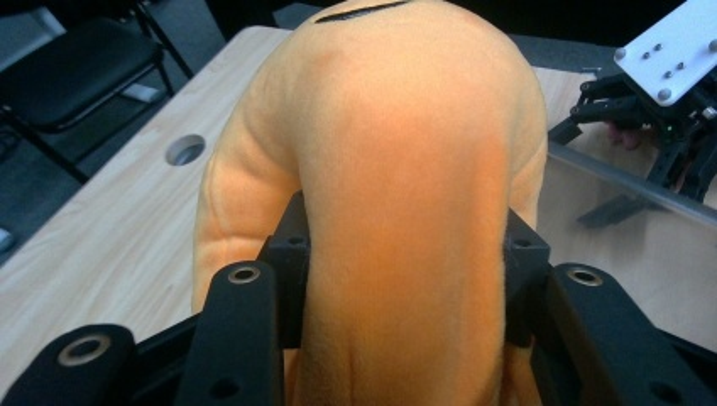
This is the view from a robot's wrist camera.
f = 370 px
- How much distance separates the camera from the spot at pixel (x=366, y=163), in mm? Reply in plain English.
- The distance from the camera to the spot at pixel (x=366, y=163) is 75 mm.
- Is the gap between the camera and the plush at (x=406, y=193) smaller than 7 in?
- yes
